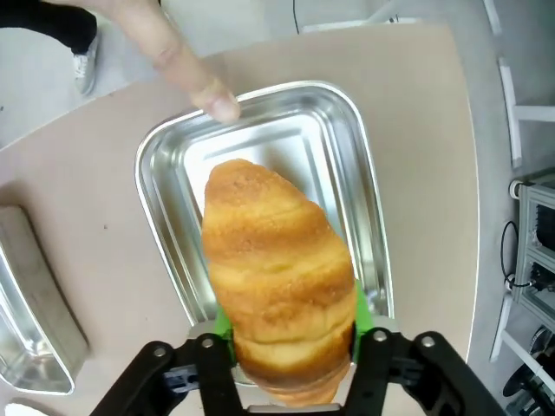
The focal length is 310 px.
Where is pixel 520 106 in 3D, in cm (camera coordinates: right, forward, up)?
(101.3, 96.6, 45.3)

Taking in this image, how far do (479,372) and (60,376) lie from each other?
2032 millimetres

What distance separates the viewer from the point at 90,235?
22.3 cm

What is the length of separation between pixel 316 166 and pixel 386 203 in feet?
0.20

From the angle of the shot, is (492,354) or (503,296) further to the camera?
(492,354)

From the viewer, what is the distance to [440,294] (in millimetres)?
254

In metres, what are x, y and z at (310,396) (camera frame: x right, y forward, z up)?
(0.013, 0.111, -0.073)

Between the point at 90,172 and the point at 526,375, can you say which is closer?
the point at 90,172

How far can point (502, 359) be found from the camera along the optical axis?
1.43m

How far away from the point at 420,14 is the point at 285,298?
1237 mm

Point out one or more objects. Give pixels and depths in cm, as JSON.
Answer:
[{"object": "golden-brown ridged croissant", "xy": [277, 273], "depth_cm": 10.2}]

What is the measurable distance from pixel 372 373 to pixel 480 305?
63.10 inches

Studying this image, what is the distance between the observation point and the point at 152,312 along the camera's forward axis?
244mm

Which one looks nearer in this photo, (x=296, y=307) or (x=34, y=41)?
(x=296, y=307)

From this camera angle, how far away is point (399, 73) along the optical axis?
0.20 m

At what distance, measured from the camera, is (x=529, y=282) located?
1078mm

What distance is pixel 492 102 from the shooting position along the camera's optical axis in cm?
101.5

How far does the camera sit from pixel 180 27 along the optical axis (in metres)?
0.91
